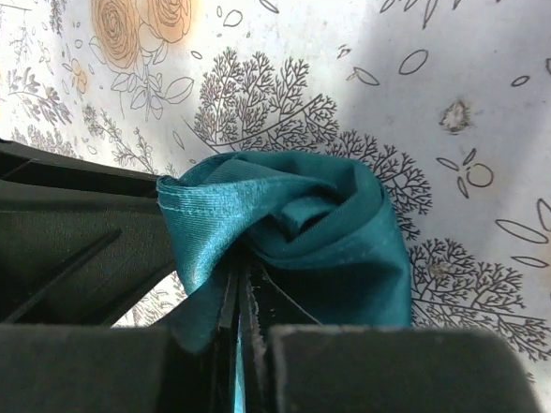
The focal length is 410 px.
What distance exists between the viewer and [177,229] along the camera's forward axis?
4.50 inches

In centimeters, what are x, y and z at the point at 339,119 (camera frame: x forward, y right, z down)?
(11.3, 1.7, -2.4)

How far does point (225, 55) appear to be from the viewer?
132mm

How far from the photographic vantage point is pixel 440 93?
9.4 centimetres

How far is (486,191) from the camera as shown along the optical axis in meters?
0.094

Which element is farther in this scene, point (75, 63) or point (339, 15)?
point (75, 63)

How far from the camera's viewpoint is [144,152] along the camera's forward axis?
7.33 inches

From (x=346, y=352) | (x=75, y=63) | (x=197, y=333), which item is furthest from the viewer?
(x=75, y=63)

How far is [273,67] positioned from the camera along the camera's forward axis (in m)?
0.122

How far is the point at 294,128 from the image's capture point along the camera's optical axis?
12.4 centimetres

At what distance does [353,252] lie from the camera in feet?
0.349

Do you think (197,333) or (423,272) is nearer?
(197,333)

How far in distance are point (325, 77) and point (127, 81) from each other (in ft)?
0.344

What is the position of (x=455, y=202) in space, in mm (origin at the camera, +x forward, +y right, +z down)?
(100, 42, -1)

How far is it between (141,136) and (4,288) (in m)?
0.090

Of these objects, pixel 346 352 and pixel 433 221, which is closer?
pixel 346 352

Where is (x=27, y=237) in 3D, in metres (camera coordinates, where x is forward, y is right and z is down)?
(0.115, -0.074, 0.009)

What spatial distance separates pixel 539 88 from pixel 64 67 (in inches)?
8.66

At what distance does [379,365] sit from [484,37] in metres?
0.078

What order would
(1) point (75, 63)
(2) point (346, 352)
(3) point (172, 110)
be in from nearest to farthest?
(2) point (346, 352)
(3) point (172, 110)
(1) point (75, 63)

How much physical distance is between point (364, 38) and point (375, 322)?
73mm

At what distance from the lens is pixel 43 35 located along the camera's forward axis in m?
0.219
